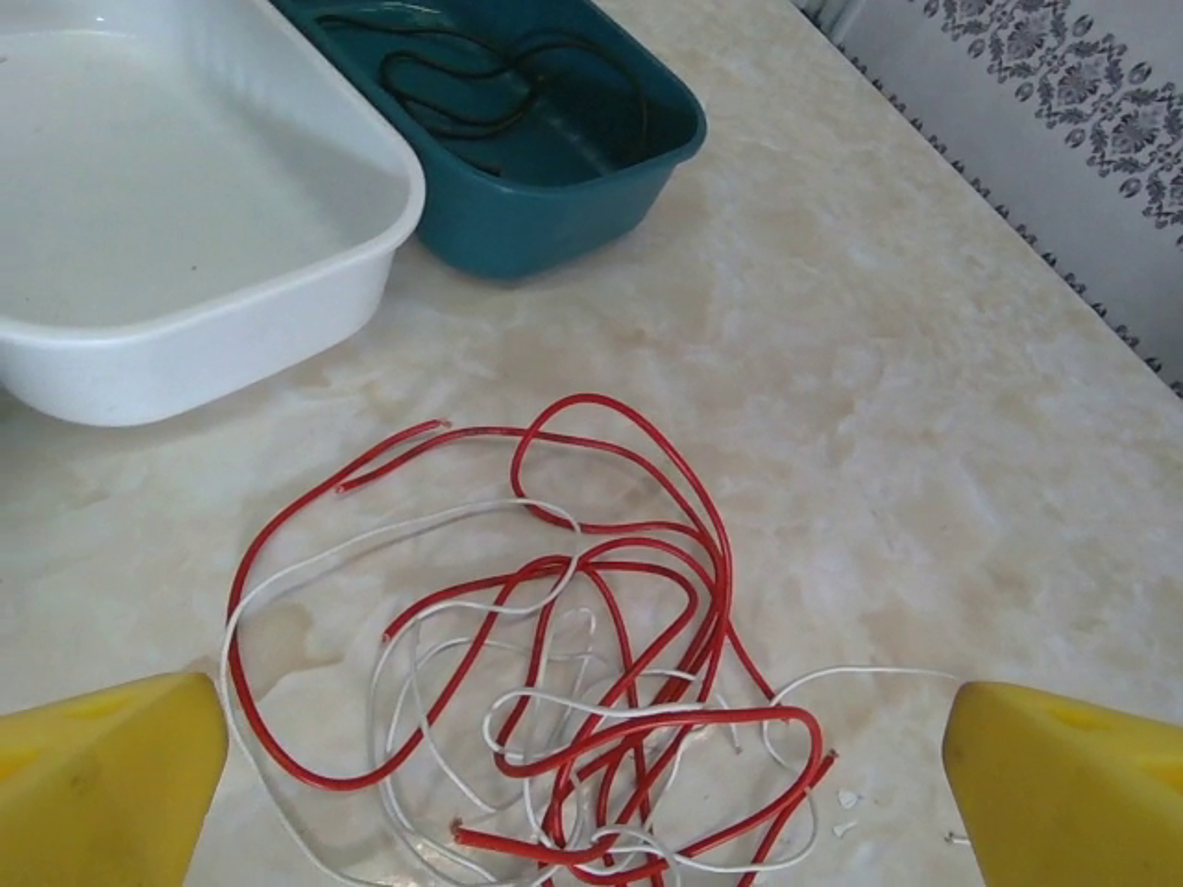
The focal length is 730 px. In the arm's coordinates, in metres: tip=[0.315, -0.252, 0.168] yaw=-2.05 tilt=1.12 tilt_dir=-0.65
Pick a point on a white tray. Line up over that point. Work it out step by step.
White tray: pixel (211, 204)
Going straight down, the gripper lands at: (405, 861)
Offset right in the picture ≈ -0.123 m
Offset up in the picture ≈ 0.243 m
Picture right, in the arm's axes = (cos(yaw), sin(yaw)) = (cos(-2.05), sin(-2.05)) = (-0.461, -0.887)
Picture up, in the arm's axes = (-sin(yaw), cos(yaw)) = (0.887, -0.461)
Move = offset right × picture right + offset up × picture up = -0.123 × (-0.461, -0.887) + 0.243 × (0.887, -0.461) = (0.272, -0.003) m
Target = tip + move = (0.315, -0.252) + (0.272, -0.003) = (0.587, -0.255) m
Length of the move = √(0.272² + (-0.003)²) = 0.272 m
Lined up before the move (within 0.02 m)? 0.272 ≥ 0.02, so no
